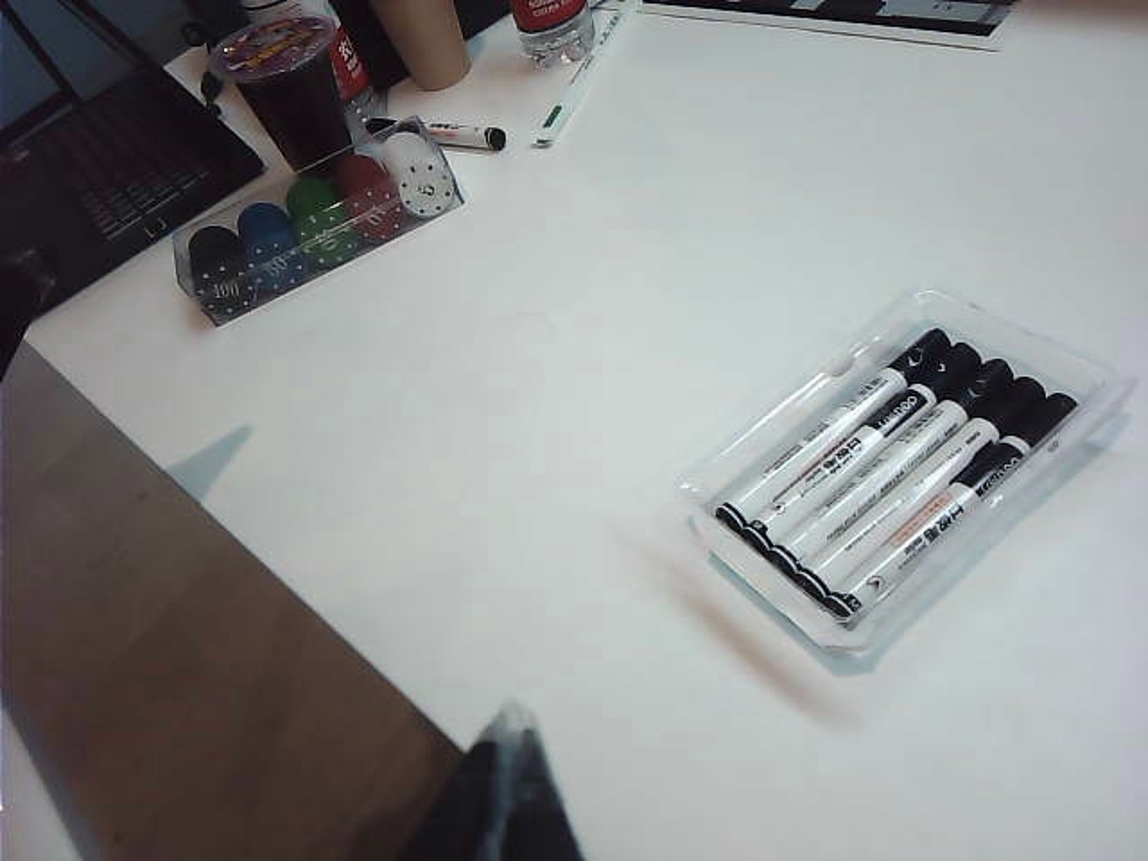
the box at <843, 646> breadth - 4.4 inches
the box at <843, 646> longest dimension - 6.8 inches
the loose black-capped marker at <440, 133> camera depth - 25.9 inches
